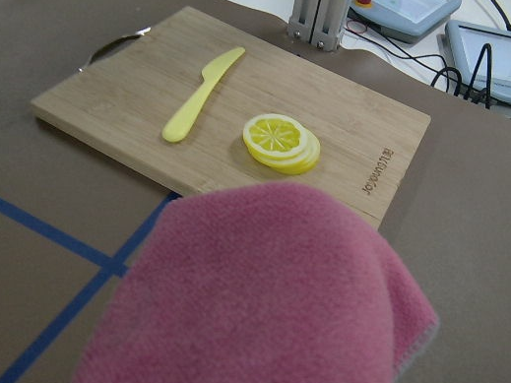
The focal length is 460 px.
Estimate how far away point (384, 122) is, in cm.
48.9
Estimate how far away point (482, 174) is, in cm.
48.7
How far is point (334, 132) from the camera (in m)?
0.463
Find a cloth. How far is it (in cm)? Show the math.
Pixel: (263, 305)
Endpoints: (111, 301), (427, 301)
Apparent size = 427 - 111 = 316 px
Real size ≈ 9.6 cm
Distance from the camera = focal length * real size / apparent size = 460 * 9.6 / 316 = 14.0 cm
